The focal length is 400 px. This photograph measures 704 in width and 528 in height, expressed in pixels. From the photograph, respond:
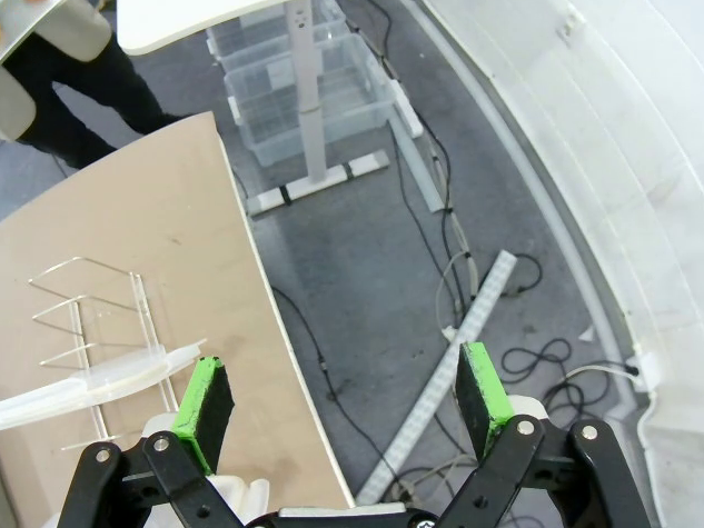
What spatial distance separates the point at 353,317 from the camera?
4.191 ft

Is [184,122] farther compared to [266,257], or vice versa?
[266,257]

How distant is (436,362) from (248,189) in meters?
0.88

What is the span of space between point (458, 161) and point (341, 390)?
35.84 inches

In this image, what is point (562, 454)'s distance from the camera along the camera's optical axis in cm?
8.3

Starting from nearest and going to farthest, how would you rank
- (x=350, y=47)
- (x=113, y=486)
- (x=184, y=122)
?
(x=113, y=486)
(x=184, y=122)
(x=350, y=47)

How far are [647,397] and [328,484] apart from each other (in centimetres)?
137.7

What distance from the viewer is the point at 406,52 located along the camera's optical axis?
157.9cm

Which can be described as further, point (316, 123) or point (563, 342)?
point (563, 342)

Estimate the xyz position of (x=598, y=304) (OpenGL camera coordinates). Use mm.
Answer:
(908, -144, -1290)

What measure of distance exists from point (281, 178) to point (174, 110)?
568 millimetres

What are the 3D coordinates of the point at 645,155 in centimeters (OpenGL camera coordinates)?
(81.0, 30.5, -87.8)

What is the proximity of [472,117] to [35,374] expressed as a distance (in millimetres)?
1587

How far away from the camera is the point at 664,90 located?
0.72 meters

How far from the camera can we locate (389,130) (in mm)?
1464

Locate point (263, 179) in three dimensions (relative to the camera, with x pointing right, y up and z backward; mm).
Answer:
(-320, 305, -1412)

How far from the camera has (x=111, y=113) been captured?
4.722ft

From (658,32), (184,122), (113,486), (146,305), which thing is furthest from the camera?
(658,32)

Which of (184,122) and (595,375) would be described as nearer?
(184,122)

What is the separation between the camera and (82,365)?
1.132 feet

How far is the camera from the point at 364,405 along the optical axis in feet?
3.96

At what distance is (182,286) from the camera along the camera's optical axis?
367 millimetres

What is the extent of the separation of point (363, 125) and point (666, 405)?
1.51 m
